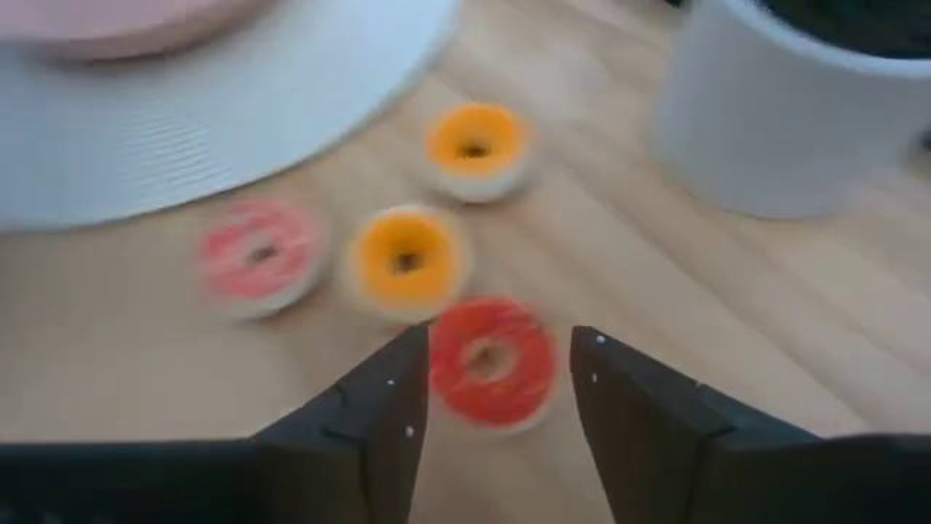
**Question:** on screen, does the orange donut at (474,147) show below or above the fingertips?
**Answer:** above

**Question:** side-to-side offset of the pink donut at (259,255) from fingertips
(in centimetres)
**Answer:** 8.9 cm left

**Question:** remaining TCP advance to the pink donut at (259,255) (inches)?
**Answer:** 3.0 in

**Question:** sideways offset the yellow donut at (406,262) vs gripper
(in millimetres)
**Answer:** 32 mm left

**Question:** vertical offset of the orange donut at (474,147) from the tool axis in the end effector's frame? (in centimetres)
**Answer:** 3.2 cm up

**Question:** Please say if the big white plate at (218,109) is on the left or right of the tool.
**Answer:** left

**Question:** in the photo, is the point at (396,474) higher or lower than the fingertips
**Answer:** lower

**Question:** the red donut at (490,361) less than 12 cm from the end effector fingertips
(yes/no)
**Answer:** yes

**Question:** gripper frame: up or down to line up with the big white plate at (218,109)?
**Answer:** up

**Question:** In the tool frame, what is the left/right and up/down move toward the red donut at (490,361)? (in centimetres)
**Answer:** 0.1 cm left, then 3.0 cm down

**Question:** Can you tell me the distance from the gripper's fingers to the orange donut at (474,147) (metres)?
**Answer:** 0.115 m

